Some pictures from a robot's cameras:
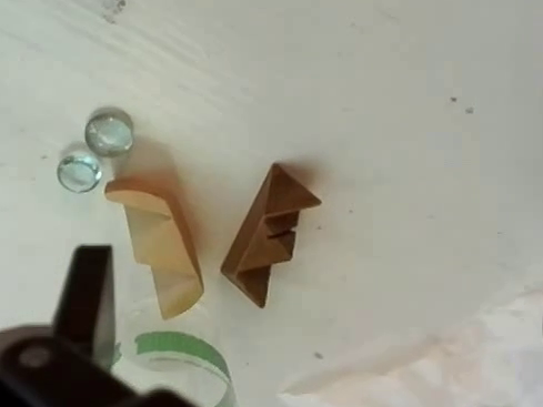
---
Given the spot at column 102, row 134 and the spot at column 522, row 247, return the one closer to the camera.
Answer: The spot at column 102, row 134.
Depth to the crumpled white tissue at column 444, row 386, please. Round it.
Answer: ~43 centimeters.
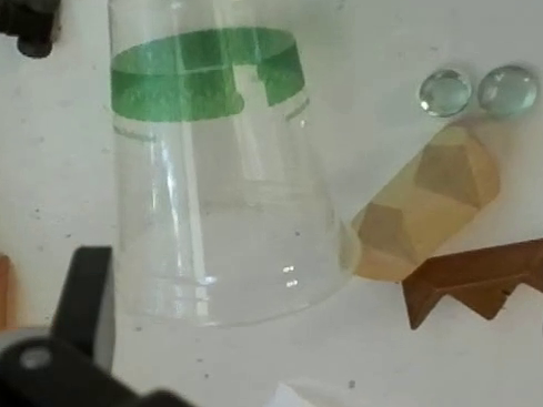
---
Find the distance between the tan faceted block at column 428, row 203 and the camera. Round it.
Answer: ~31 centimeters.
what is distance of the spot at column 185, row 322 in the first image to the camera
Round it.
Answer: ~40 centimeters.
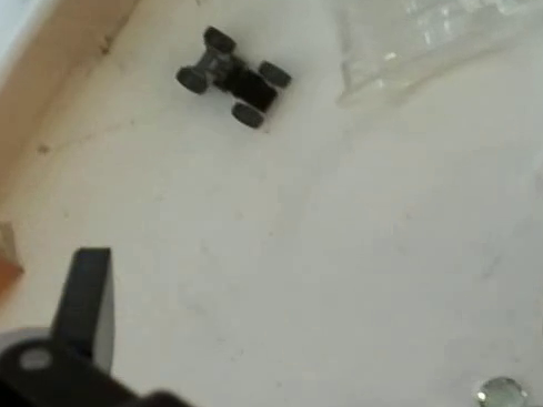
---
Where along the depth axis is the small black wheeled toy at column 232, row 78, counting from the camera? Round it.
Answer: ~31 centimeters.
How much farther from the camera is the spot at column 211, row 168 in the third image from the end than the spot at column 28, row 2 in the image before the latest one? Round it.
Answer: 7 centimeters.
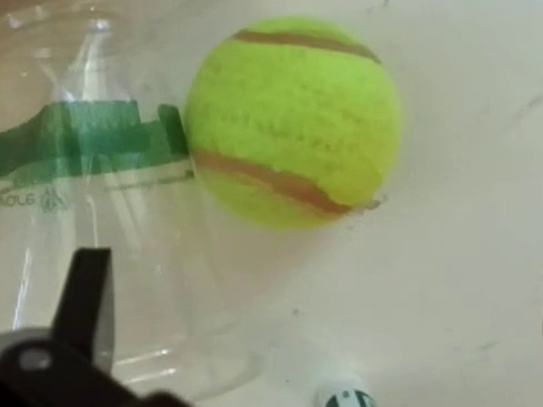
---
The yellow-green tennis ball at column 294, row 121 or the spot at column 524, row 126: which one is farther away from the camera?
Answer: The spot at column 524, row 126.
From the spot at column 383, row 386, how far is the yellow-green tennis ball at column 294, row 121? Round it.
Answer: ~12 centimeters.
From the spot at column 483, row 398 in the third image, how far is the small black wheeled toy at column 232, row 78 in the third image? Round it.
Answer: ~17 centimeters.
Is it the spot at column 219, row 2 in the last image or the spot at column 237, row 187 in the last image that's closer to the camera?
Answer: The spot at column 237, row 187 in the last image.
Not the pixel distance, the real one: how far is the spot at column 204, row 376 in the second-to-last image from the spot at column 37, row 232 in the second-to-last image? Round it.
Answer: ~9 centimeters.
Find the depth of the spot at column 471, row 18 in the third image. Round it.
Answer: ~32 centimeters.
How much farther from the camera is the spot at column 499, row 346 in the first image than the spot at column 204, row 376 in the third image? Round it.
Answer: 7 centimeters.
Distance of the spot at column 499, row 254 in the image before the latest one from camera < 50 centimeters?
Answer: Yes.
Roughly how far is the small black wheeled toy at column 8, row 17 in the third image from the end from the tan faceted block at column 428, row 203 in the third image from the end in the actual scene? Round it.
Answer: ~17 centimeters.
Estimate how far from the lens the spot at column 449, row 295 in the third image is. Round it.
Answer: ~34 centimeters.
